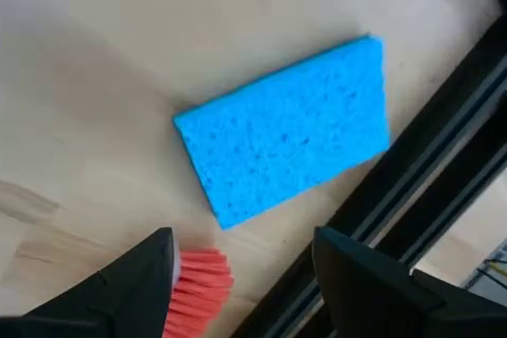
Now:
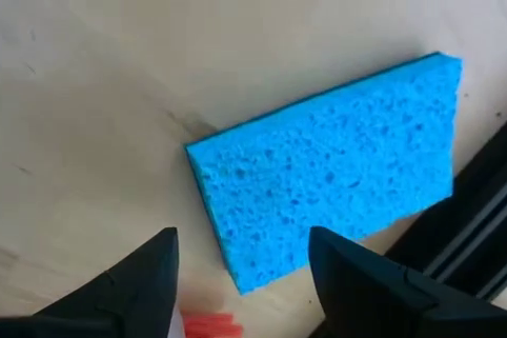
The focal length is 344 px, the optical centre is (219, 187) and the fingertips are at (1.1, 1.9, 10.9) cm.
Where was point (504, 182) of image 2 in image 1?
[434, 136]
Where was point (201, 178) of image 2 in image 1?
[184, 140]
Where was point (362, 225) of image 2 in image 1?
[315, 174]
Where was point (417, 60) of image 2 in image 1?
[348, 43]
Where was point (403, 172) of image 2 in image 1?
[344, 130]
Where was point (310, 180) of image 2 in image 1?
[268, 139]
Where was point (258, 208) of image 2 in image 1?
[229, 162]
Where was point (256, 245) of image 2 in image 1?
[230, 190]
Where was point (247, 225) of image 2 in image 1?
[222, 175]
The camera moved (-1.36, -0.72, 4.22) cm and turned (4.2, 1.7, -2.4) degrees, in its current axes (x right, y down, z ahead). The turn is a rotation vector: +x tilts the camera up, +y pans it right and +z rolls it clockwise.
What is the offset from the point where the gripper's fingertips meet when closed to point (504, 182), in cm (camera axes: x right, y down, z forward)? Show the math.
Same point in image 1: (434, 136)
Lens distortion: small
With the camera's turn undone = (434, 136) rotated by (-4.2, -1.7, 2.4) degrees = (420, 171)
Parallax in x = 420 - 504 = -84 px
Pixels from centre = 420 - 219 = 201 px
Depth = (focal length · move right - pixels from centre · move ahead) / parallax = (344 · (-1.36) - 201 · 4.22) / (-84) = (-467.84 - 848.22) / (-84) = -1316.06 / (-84) = 15.7 cm
Right of the camera ≈ 13.2 cm
Down from the camera ≈ -0.2 cm
Offset = (right, down, depth) - fingertips = (13.2, -0.2, 15.7) - (1.1, 1.9, 10.9) = (12.1, -2.1, 4.8) cm
If I closed now, would that point be between the fingertips? no
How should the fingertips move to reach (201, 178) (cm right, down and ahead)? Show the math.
Same point in image 1: (184, 140)
Lens distortion: small
With the camera's turn undone = (184, 140) rotated by (-4.2, -1.7, 2.4) degrees = (175, 164)
Parallax in x = 175 - 201 = -26 px
Pixels from centre = 175 - 219 = -44 px
Depth = (focal length · move right - pixels from centre · move ahead) / parallax = (344 · (-1.36) - (-44) · 4.22) / (-26) = (-467.84 - (-185.68)) / (-26) = -282.16 / (-26) = 10.9 cm
Right of the camera = (x - centre x) · depth / focal length = (201 - 219) · 10.9 / 344 = -0.6 cm
Down from the camera = (y - centre y) · depth / focal length = (178 - 187) · 10.9 / 344 = -0.3 cm
Offset = (right, down, depth) - fingertips = (-0.6, -0.3, 10.9) - (1.1, 1.9, 10.9) = (-1.7, -2.2, 0.0) cm
If I closed now, would that point be between the fingertips? no
